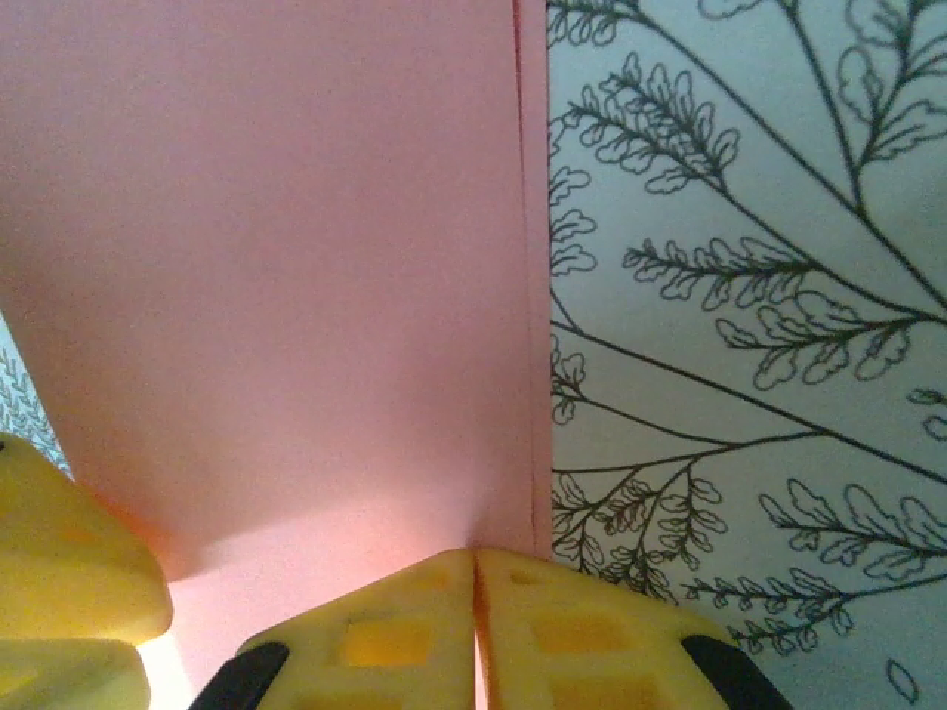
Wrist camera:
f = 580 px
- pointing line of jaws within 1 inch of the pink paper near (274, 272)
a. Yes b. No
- b
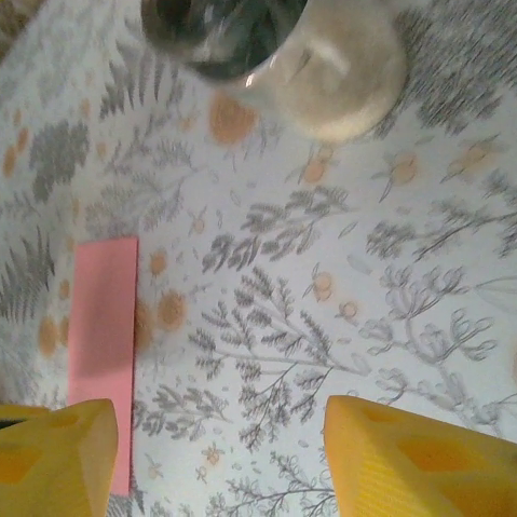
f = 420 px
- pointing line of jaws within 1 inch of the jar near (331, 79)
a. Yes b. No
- b
